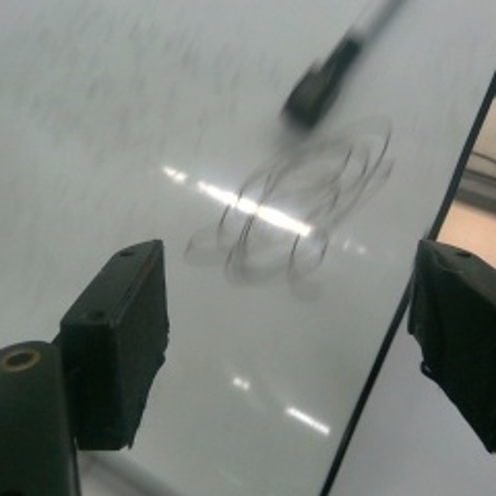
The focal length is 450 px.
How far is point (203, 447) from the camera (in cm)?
19.5
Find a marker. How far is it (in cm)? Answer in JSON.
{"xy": [315, 91], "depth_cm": 20.2}
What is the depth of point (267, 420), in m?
0.19
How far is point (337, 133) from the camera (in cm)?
20.1
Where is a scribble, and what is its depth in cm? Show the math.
Pixel: (302, 191)
Opposite edges: (187, 255), (387, 177)
Size in the image = sqrt((387 - 187)^2 + (255 - 177)^2) = 215 px
Real size: about 9.6 cm
Depth = focal length * real size / size in the image = 450 * 9.6 / 215 = 20.1 cm
